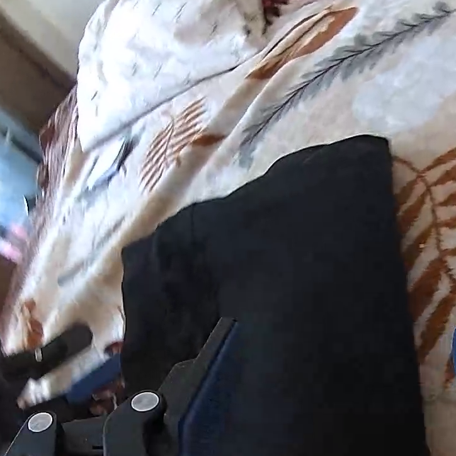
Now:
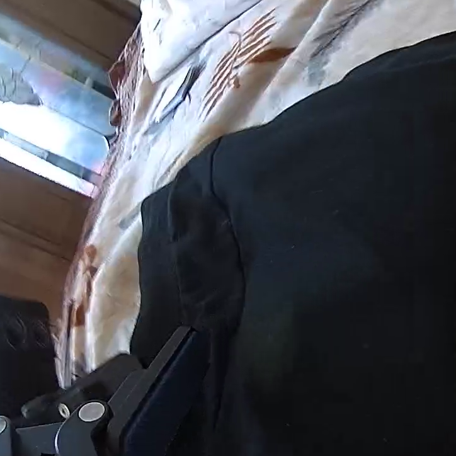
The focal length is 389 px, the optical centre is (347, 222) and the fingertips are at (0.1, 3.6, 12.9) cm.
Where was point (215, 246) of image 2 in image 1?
[193, 280]
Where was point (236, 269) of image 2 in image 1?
[211, 299]
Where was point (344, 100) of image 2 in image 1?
[284, 182]
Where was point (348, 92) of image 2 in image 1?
[286, 177]
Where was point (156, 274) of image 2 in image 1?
[143, 300]
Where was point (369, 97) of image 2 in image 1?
[301, 180]
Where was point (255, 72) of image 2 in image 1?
[194, 153]
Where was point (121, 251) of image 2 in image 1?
[74, 300]
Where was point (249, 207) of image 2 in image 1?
[220, 250]
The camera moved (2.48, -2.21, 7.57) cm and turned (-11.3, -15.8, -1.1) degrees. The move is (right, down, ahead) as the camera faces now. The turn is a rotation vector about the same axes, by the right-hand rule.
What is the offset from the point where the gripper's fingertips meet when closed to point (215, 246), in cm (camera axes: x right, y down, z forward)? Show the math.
In image 1: (193, 280)
Lens distortion: significant, but it mostly cancels in the depth
Corrected for the turn = (193, 280) rotated by (11.3, 15.8, 1.1) degrees = (308, 199)
Shift in x = 308 - 215 = 93 px
Pixels from centre = 308 - 347 = -39 px
Depth = (focal length · move right - pixels from centre · move ahead) / shift = (389 · 2.48 - (-39) · 7.57) / 93 = (964.72 - (-295.23)) / 93 = 1259.95 / 93 = 13.5 cm
Right of the camera ≈ -4.8 cm
Down from the camera ≈ 0.9 cm
Offset = (right, down, depth) - fingertips = (-4.8, 0.9, 13.5) - (0.1, 3.6, 12.9) = (-4.9, -2.7, 0.6) cm
Between the fingers? no
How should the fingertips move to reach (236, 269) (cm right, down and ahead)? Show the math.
In image 1: (211, 299)
Lens distortion: small
Corrected for the turn = (211, 299) rotated by (11.3, 15.8, 1.1) degrees = (324, 217)
Shift in x = 324 - 236 = 88 px
Pixels from centre = 324 - 347 = -23 px
Depth = (focal length · move right - pixels from centre · move ahead) / shift = (389 · 2.48 - (-23) · 7.57) / 88 = (964.72 - (-174.11)) / 88 = 1138.83 / 88 = 12.9 cm
Right of the camera ≈ -3.9 cm
Down from the camera ≈ 1.6 cm
Offset = (right, down, depth) - fingertips = (-3.9, 1.6, 12.9) - (0.1, 3.6, 12.9) = (-4.0, -2.0, 0.0) cm
Between the fingers? no
